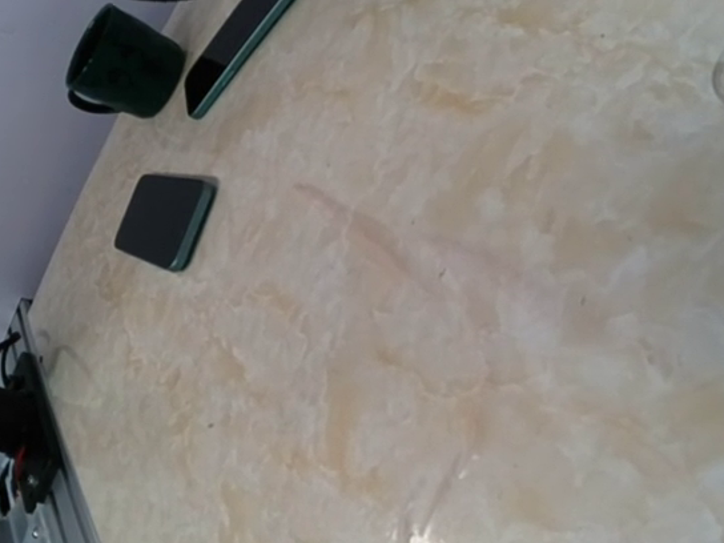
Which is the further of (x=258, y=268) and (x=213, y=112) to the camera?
(x=213, y=112)

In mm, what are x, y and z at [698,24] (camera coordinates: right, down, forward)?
(133, -99, 245)

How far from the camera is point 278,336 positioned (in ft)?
1.238

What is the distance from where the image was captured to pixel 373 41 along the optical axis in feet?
1.325

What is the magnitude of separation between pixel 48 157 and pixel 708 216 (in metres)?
0.722

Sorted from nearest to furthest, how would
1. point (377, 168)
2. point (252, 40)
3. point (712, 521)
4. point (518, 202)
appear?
point (712, 521) → point (518, 202) → point (377, 168) → point (252, 40)

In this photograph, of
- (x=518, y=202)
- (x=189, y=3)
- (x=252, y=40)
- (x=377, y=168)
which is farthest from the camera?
(x=189, y=3)

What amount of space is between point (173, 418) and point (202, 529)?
0.279 feet

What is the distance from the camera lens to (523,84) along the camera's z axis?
0.997 feet

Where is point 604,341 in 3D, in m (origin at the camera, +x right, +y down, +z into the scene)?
(0.087, 0.025, 0.235)

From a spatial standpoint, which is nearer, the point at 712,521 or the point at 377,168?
the point at 712,521

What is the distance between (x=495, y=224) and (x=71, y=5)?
619mm

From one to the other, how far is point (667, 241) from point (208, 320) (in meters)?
0.299

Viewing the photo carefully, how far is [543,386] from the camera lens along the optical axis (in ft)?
0.812

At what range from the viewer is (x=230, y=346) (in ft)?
1.341

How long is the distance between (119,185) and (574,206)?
511mm

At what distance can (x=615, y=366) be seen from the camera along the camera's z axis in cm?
22.9

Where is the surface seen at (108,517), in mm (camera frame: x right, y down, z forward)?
(-185, 178, 461)

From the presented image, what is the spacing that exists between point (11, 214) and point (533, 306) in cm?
68.5

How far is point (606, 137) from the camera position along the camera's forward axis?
262 millimetres

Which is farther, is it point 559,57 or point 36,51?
point 36,51

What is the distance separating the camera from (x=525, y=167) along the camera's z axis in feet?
0.944

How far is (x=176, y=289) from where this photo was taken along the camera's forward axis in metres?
0.487
